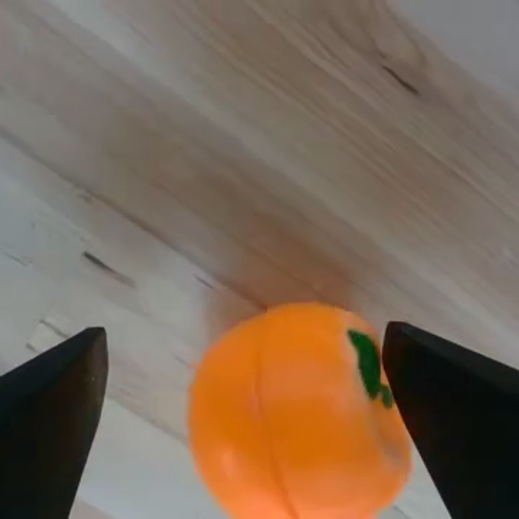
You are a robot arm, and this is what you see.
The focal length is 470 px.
Which side of the fingers is the orange toy fruit at (300, 446) on, and how far over (centimeters)? No need to be exact. Use a full sentence. The side offset from the fingertips to the orange toy fruit at (300, 446) works out to 1 cm right.
in my own camera frame should I move up or down so I'm pointing straight at the orange toy fruit at (300, 446)
Use a full sentence. To point straight at the orange toy fruit at (300, 446), the robot's hand shifts in its camera picture down.
Camera-to-orange toy fruit at (300, 446) range (centimeters)? No need to be exact. Use a full sentence. The camera is separated from the orange toy fruit at (300, 446) by 10 cm.
